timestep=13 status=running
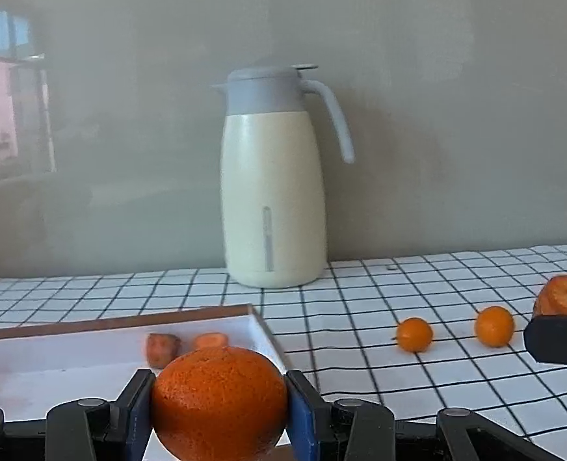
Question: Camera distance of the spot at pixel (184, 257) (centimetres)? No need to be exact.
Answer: 73 centimeters.

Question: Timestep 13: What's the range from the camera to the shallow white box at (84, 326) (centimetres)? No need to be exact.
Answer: 41 centimeters.

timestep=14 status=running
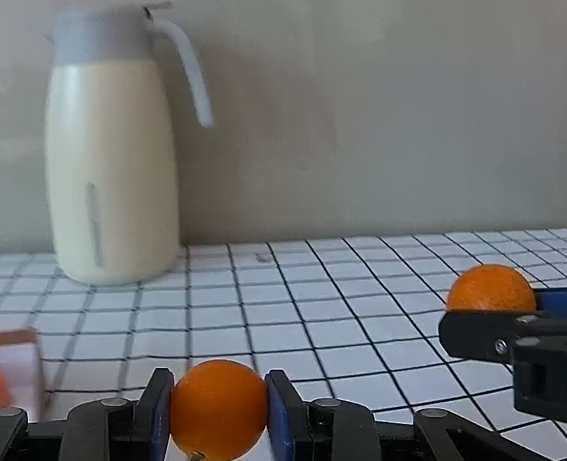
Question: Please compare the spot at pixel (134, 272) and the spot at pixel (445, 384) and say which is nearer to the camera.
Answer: The spot at pixel (445, 384).

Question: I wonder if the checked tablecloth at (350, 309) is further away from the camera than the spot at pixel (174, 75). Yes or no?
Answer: No.

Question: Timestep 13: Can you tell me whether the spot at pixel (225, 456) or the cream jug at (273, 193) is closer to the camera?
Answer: The spot at pixel (225, 456).

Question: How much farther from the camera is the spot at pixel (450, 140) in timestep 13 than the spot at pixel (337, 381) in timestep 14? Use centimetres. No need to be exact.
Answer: 38 centimeters.

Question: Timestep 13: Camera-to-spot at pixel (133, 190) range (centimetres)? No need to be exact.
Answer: 70 centimeters.

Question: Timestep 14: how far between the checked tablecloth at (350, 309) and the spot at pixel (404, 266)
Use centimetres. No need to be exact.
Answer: 12 centimeters.

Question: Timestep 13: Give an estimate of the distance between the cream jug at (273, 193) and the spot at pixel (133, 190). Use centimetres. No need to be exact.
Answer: 24 centimeters.

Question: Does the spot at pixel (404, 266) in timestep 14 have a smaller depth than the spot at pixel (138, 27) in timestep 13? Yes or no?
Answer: Yes.

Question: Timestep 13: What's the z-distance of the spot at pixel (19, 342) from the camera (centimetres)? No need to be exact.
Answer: 39 centimeters.

